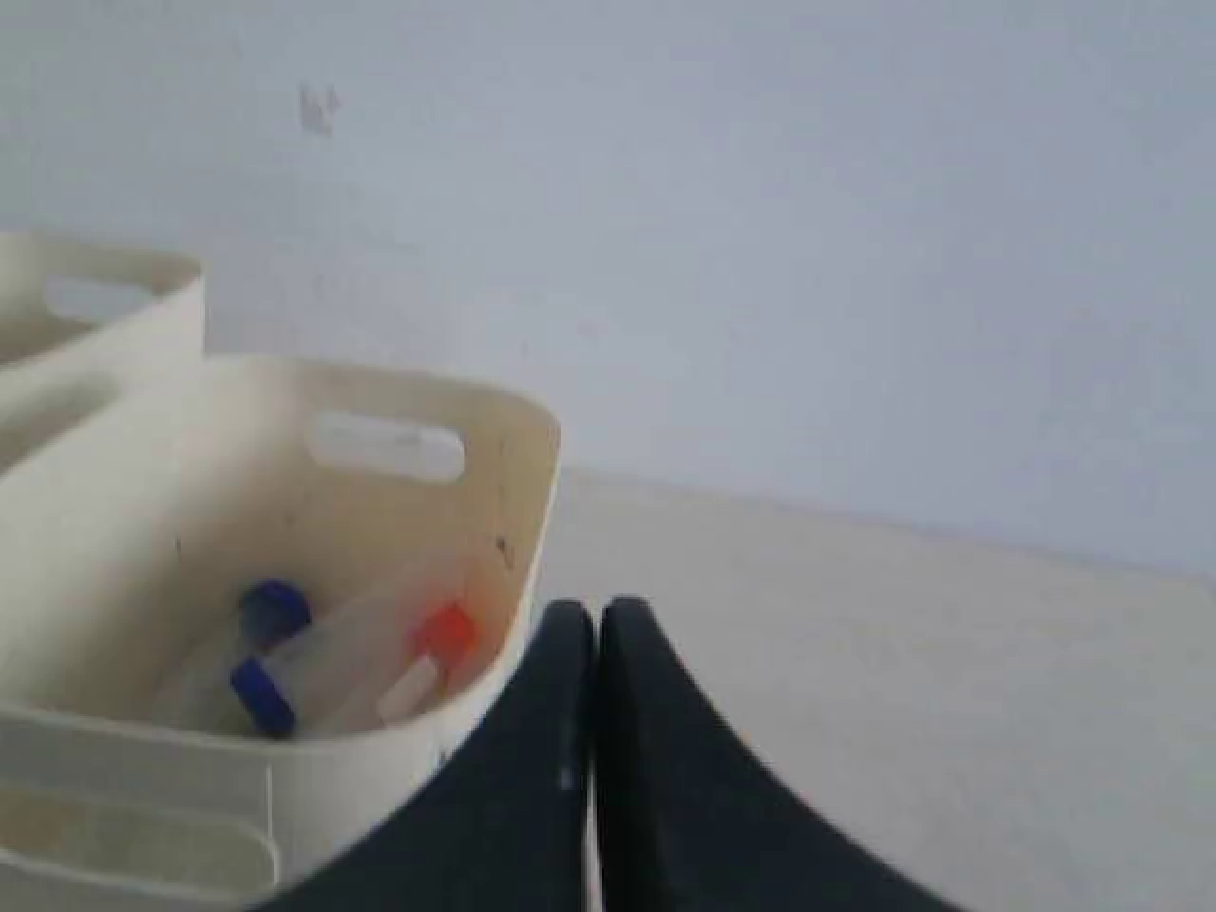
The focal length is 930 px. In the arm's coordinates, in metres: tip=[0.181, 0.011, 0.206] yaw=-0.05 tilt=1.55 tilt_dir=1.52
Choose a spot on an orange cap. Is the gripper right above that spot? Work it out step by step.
Orange cap: pixel (445, 635)
Where the gripper would land: below the image
Offset right in the image ≈ -0.059 m
Offset up in the image ≈ 0.308 m
Image right, in the arm's axes = (cos(yaw), sin(yaw)) = (cos(-0.05), sin(-0.05)) = (0.999, -0.050)
Image up, in the arm's axes = (-sin(yaw), cos(yaw)) = (0.050, 0.999)
Move = offset right × image right + offset up × image up = -0.059 × (0.999, -0.050) + 0.308 × (0.050, 0.999) = (-0.044, 0.311) m
New position = tip + move = (0.181, 0.011) + (-0.044, 0.311) = (0.137, 0.322) m
Distance to move = √((-0.044)² + 0.311²) = 0.314 m
Lined up (within 0.02 m)? 0.314 ≥ 0.02, so no
